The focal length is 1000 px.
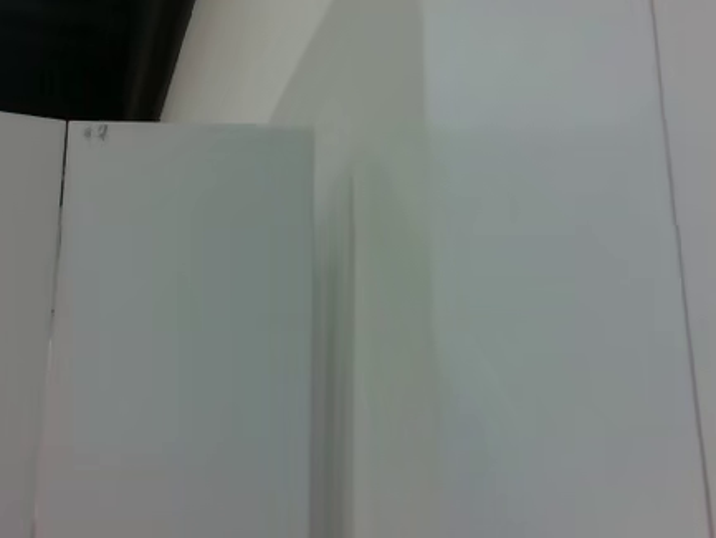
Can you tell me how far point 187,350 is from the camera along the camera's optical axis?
4.629 feet

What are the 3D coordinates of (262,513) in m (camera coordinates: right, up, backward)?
(-0.129, -0.330, -1.339)

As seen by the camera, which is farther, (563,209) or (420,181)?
(420,181)

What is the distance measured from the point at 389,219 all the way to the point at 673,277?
1.761 feet

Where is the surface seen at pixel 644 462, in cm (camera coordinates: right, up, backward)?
(18.6, -12.6, -64.6)

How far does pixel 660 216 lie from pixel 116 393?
3.060ft

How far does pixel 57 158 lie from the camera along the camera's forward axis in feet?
4.987

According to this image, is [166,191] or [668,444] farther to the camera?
[166,191]

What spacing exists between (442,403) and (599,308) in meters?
0.278

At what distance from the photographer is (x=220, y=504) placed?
134.7cm

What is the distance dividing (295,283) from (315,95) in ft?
0.966

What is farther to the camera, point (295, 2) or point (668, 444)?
point (295, 2)

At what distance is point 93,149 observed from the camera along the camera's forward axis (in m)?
1.528

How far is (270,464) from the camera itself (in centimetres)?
135.7

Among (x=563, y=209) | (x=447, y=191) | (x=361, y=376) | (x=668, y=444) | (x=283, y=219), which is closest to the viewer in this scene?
(x=668, y=444)

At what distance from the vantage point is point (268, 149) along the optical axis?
59.90 inches

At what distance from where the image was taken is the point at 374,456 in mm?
1128

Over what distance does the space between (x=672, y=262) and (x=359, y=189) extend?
2.179 feet

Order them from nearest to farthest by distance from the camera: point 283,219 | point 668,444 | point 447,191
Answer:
1. point 668,444
2. point 447,191
3. point 283,219

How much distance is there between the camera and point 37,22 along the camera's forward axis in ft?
13.716

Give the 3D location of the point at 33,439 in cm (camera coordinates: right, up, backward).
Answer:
(-44.1, -23.3, -137.3)

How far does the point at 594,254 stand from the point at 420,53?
447mm

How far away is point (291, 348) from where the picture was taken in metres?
1.405
